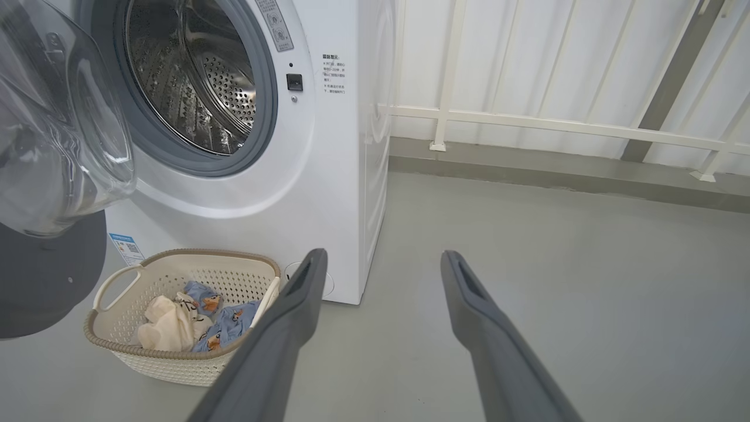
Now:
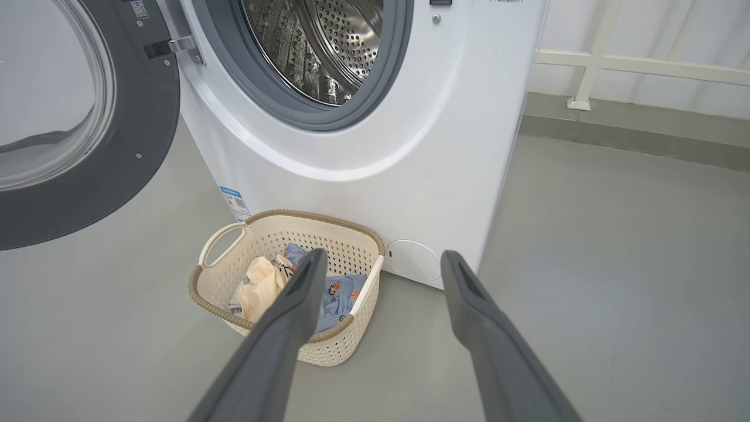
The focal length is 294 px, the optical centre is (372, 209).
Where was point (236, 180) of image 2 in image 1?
[129, 227]
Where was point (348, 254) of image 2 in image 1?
[249, 282]
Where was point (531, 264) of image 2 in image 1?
[405, 272]
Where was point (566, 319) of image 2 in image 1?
[430, 309]
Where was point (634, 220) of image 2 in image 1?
[478, 230]
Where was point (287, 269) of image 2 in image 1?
[188, 304]
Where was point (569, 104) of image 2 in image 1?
[431, 147]
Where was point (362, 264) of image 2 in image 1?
[263, 289]
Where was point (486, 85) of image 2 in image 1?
[333, 142]
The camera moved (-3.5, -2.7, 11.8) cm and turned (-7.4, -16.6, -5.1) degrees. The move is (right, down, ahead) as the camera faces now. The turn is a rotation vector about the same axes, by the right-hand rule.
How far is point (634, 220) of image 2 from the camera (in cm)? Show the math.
In image 1: (478, 230)
Lens distortion: too large to triangulate
Depth: about 64.3 cm
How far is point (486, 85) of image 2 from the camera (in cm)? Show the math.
In image 1: (333, 142)
Lens distortion: small
Without the rotation = (333, 142) rotated by (7.4, 16.6, 5.1) degrees = (427, 100)
Shift in x = 427 - 486 = -59 px
Pixels from centre = 427 - 372 = 55 px
Depth = (focal length * move right - pixels from centre * move ahead) / shift = (294 * (-3.5) - 55 * 11.8) / (-59) = (-1029 - 649) / (-59) = -1678 / (-59) = 28.4 cm
